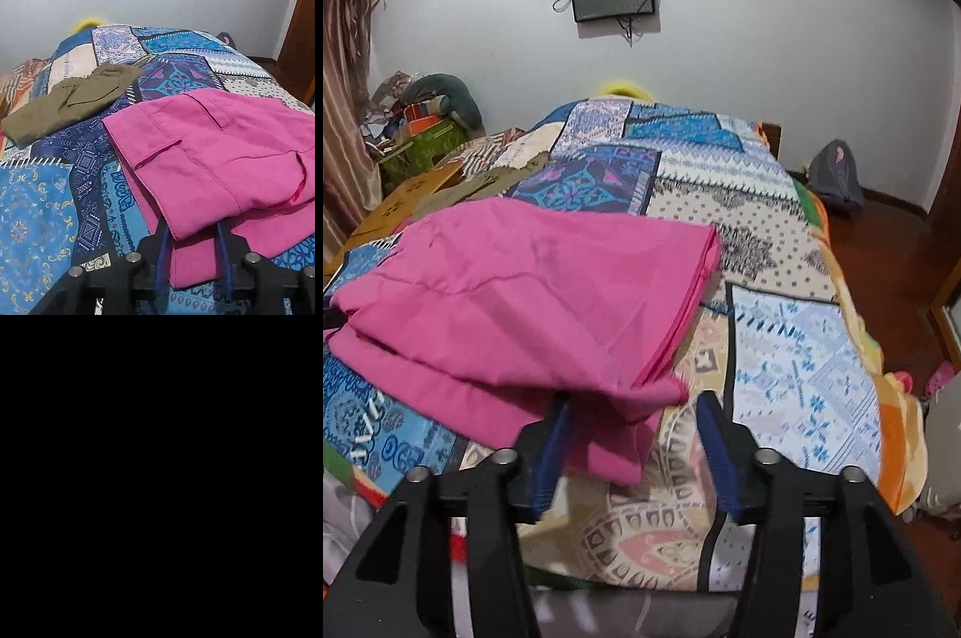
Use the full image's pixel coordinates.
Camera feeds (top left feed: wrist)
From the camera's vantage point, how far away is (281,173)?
0.417 ft

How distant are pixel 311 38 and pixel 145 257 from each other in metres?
2.40

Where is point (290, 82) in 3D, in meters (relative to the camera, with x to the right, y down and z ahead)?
(1.430, -0.892, 1.684)

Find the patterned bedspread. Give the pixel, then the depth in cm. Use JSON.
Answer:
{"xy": [28, 208], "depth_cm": 20.3}

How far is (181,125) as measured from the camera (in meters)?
0.18

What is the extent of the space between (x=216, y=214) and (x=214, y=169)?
0.125 ft

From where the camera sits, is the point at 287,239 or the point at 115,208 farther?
the point at 115,208

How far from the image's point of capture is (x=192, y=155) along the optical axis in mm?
150

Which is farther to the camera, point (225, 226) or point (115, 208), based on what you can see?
point (115, 208)

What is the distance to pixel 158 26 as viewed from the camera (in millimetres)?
1380

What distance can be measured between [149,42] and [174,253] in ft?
2.30

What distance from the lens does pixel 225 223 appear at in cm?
10.4

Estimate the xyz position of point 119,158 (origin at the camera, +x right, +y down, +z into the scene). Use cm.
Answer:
(-4.2, 0.1, 21.1)

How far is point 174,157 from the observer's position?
0.15m

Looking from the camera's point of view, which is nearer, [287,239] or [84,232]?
[287,239]

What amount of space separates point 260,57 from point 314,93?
1151mm

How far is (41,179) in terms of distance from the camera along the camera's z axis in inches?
9.26

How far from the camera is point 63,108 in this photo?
14.29 inches
